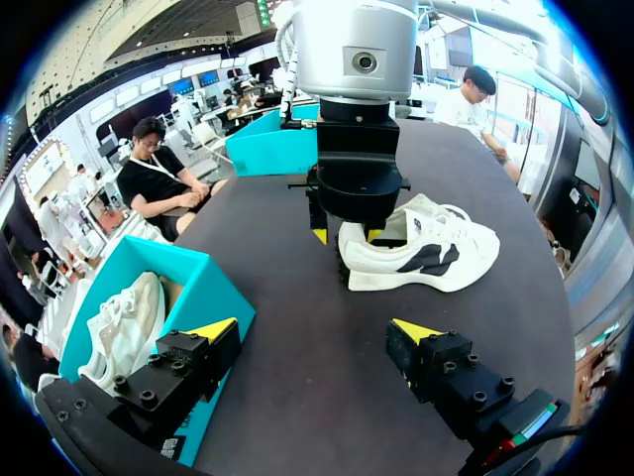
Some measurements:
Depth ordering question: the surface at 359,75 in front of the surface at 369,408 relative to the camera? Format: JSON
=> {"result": true}
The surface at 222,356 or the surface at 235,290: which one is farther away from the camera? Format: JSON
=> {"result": "surface at 235,290"}
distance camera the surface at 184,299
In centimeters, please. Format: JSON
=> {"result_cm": 17.9}
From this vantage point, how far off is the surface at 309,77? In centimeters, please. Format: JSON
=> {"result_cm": 11.4}
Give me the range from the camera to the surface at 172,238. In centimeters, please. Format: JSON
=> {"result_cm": 100.3}
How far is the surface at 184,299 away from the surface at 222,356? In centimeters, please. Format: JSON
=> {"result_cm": 13.4}
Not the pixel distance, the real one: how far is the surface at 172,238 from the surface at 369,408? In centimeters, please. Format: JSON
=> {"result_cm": 121.9}
